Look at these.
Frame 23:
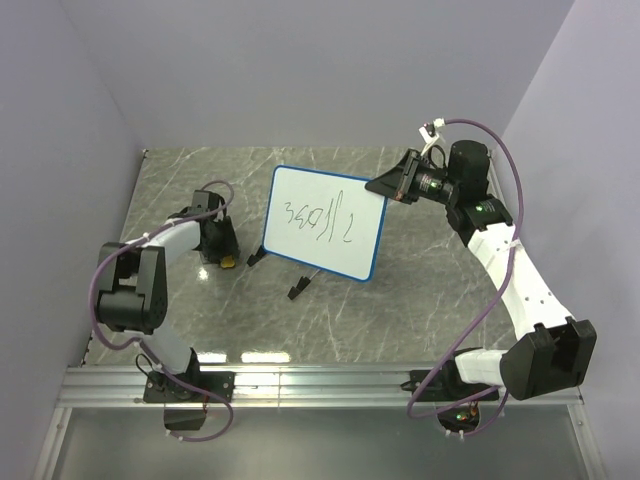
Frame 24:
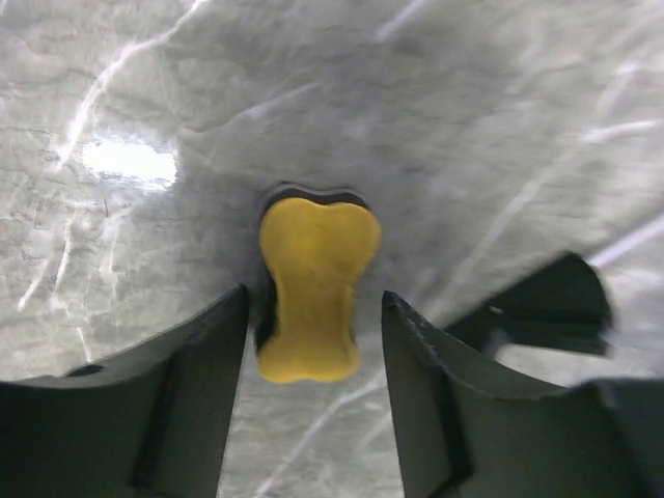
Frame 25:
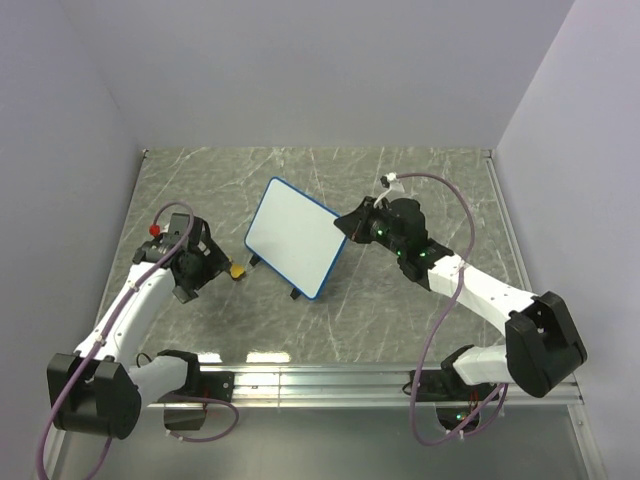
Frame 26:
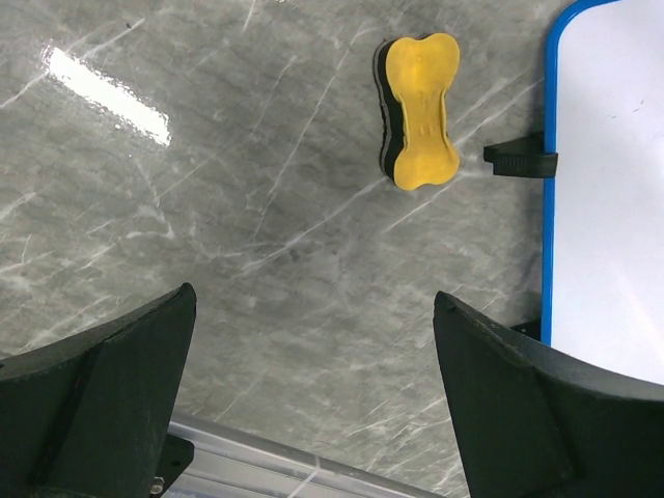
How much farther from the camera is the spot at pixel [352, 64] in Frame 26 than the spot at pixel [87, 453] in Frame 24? 5.6 in.
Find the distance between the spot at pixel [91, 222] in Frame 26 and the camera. ~8.2 in.
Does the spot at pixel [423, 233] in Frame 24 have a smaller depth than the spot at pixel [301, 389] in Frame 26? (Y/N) Y.
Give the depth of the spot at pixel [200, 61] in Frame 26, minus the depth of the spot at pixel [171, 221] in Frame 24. 2.0 in.
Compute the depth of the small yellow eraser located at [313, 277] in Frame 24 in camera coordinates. ~5.1 in.
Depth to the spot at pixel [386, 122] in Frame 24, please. ~5.1 in.
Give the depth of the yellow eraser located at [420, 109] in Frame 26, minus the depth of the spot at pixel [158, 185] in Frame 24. 2.7 in.
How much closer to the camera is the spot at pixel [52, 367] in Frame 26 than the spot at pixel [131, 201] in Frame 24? 2.1 in.
